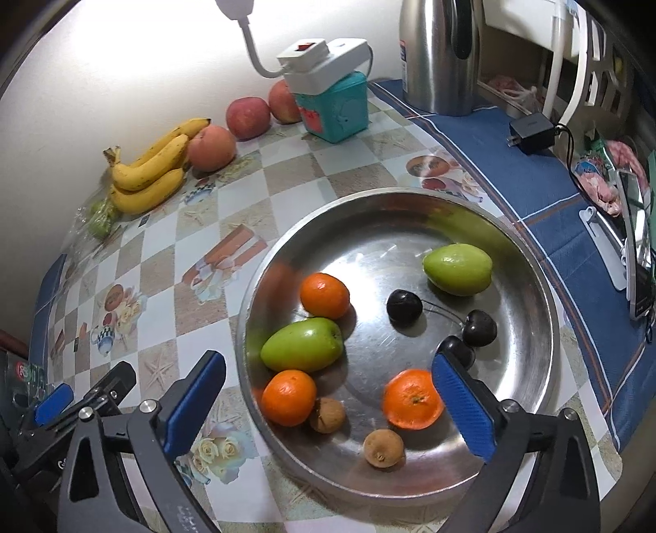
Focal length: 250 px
From this vantage point, how far off is point [194, 160]? Answer: 29.7 cm.
From this vantage point, how far off is point [284, 278]? Answer: 20.0 cm.
From this vantage point, how far off is point [261, 322]? Answer: 18.2 cm.
From this vantage point, how far off is point [376, 286]? Answer: 20.1 cm.
From this vantage point, how far off is point [333, 265]? Answer: 21.5 cm.
